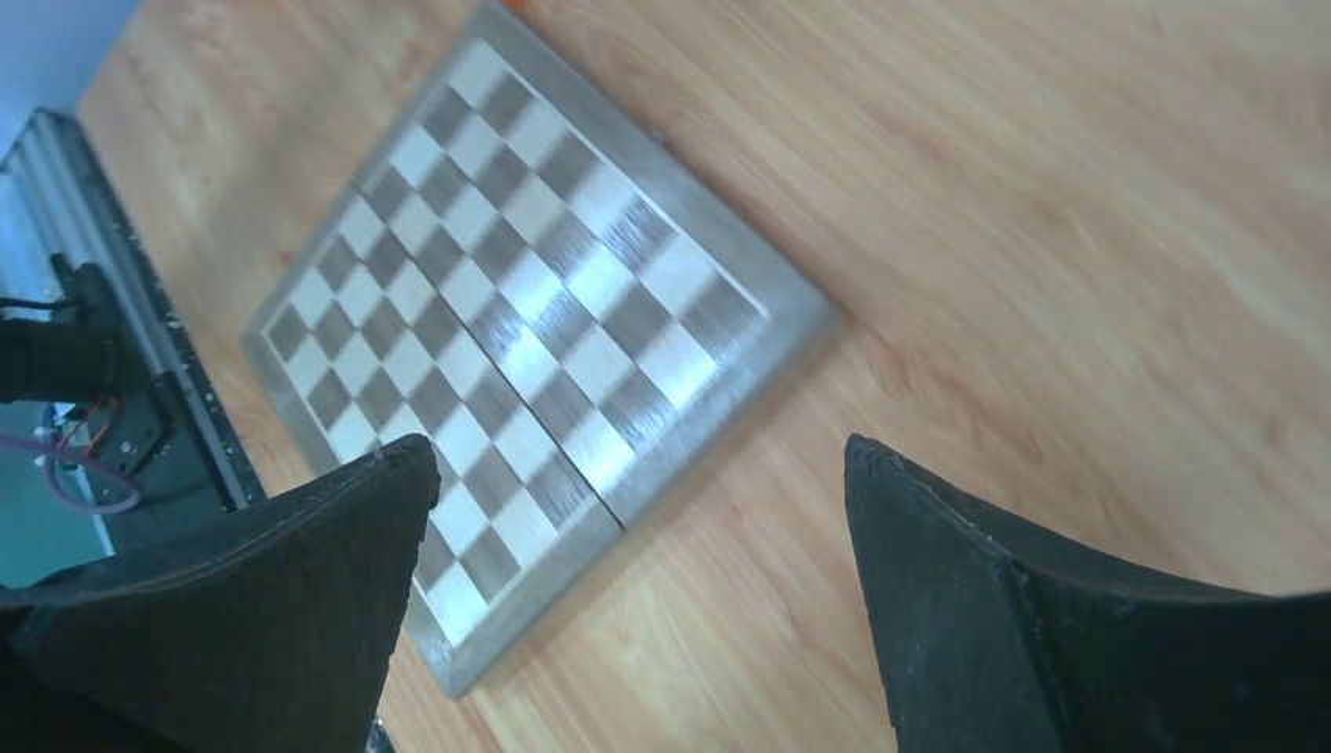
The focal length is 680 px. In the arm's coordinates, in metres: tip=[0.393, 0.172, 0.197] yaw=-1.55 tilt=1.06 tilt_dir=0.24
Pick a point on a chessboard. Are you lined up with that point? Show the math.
Chessboard: at (534, 309)
Where the gripper would land if lowered straight down: (796, 461)
Error right in the image ~ -0.132 m
Error up in the image ~ 0.082 m
Image right, in the arm's axes = (cos(yaw), sin(yaw)) = (cos(-1.55), sin(-1.55)) = (0.021, -1.000)
Image up, in the arm's axes = (-sin(yaw), cos(yaw)) = (1.000, 0.021)
Move = error right * image right + error up * image up = -0.132 * (0.021, -1.000) + 0.082 * (1.000, 0.021) = (0.079, 0.134) m
Target = tip + move = (0.393, 0.172) + (0.079, 0.134) = (0.472, 0.306) m
Distance to move = sqrt(0.079**2 + 0.134**2) = 0.156 m
Lined up (within 0.02 m)? 0.156 >= 0.02, so no
